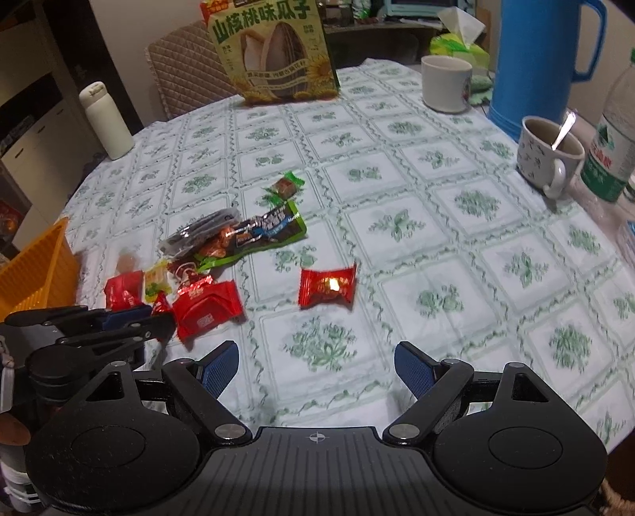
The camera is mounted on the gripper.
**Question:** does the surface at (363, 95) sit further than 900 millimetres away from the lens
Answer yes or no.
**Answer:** No

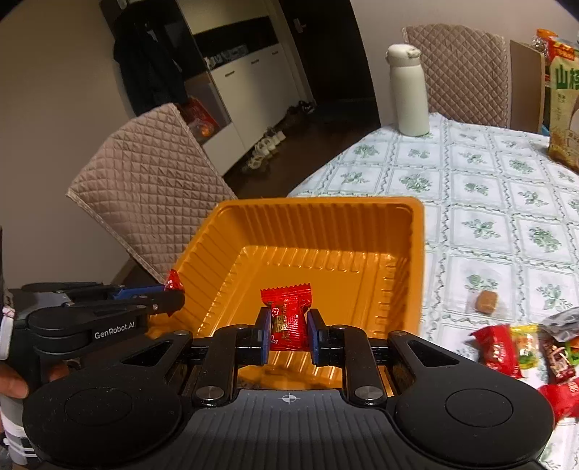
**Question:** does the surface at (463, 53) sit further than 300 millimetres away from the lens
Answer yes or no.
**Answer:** Yes

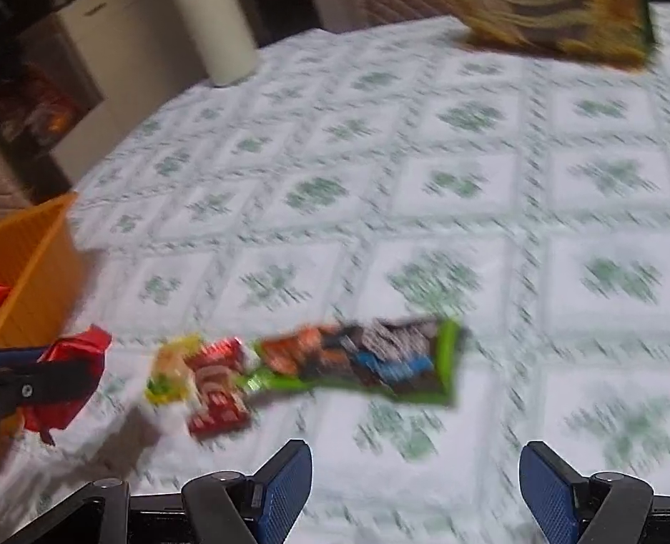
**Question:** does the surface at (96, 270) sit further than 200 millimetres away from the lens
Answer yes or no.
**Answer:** Yes

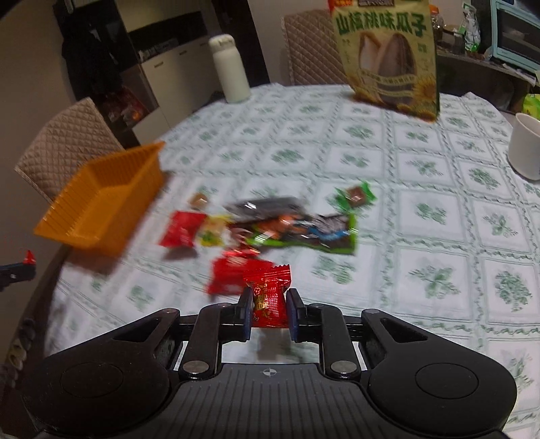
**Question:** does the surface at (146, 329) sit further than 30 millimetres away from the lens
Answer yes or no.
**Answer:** Yes

